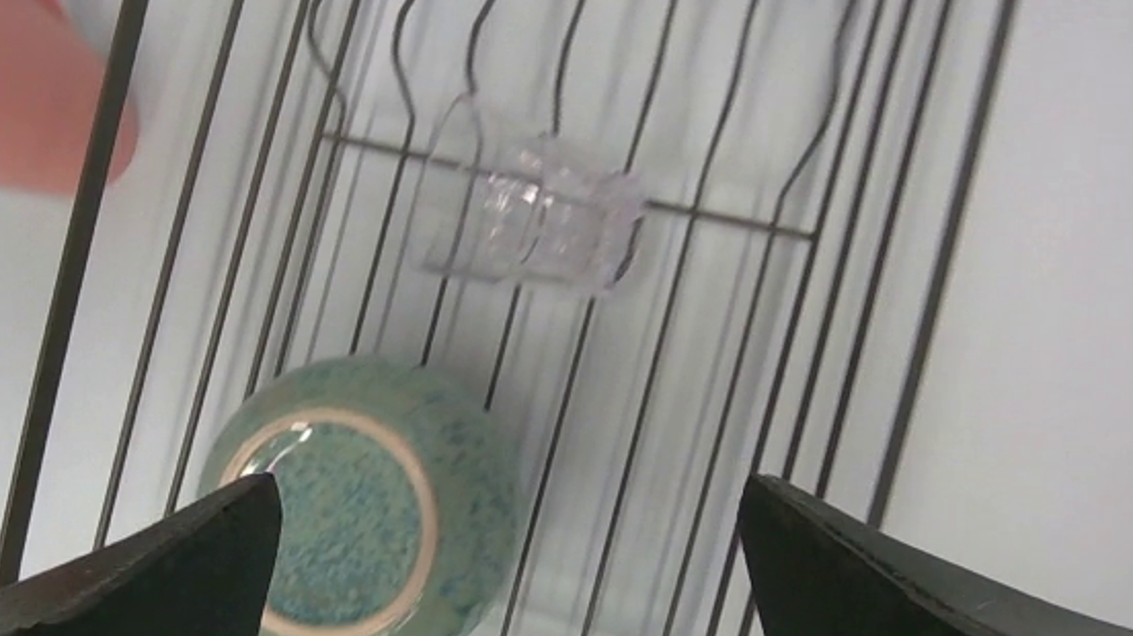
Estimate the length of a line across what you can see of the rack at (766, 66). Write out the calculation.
True size ≈ 33.1 cm
Edge pixels: (170, 226), (910, 414)
Apparent size = √((910 - 170)² + (414 - 226)²) = 764 px
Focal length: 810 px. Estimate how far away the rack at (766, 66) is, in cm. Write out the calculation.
Depth = focal length · true size / apparent size = 810 · 33.1 / 764 = 35.1 cm
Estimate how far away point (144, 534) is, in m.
0.11
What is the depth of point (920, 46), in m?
0.31
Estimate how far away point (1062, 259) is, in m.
0.30
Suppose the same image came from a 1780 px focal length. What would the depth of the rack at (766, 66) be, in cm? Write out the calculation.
Depth = focal length · true size / apparent size = 1780 · 33.1 / 764 = 77.1 cm
